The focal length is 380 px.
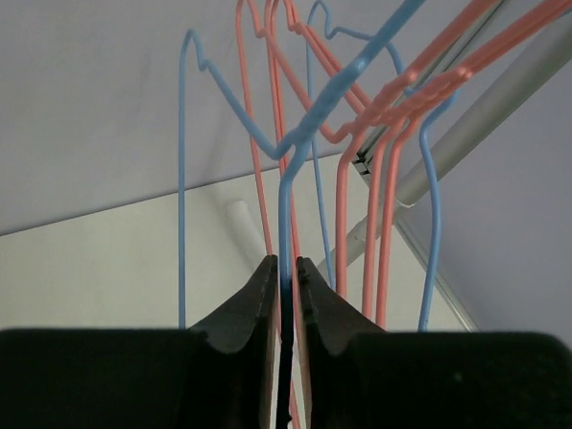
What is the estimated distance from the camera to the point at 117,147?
0.442 metres

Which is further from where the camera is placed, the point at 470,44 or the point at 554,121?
the point at 470,44

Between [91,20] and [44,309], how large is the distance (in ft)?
1.085

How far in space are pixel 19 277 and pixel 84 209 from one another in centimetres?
11.3

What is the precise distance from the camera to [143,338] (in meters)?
0.034

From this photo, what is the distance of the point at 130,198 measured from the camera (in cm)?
54.5

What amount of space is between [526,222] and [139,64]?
1.962ft

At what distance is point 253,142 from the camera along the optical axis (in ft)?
1.896

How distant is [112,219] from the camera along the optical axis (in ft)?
1.741

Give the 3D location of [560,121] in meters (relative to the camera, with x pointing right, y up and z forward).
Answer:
(0.389, 0.132, 0.516)

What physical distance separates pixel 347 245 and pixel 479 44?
17.37 inches

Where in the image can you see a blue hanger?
[286,221]

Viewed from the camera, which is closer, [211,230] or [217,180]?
[211,230]

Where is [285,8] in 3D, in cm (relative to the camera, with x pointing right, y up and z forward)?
(0.0, 21.2, 38.3)

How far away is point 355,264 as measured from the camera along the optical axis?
0.633m

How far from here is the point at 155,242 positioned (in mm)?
535

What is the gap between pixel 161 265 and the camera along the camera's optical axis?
52.1 centimetres

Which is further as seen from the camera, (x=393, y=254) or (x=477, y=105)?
(x=393, y=254)
